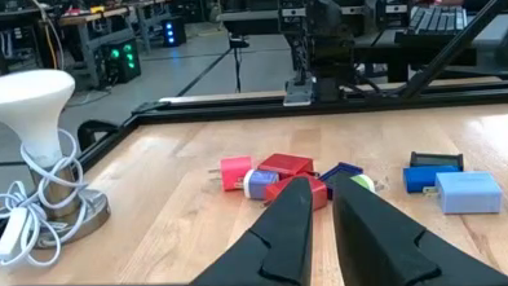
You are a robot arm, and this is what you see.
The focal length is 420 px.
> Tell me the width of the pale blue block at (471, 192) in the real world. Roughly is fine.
0.06 m
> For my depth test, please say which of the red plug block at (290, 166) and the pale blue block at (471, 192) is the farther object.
the red plug block
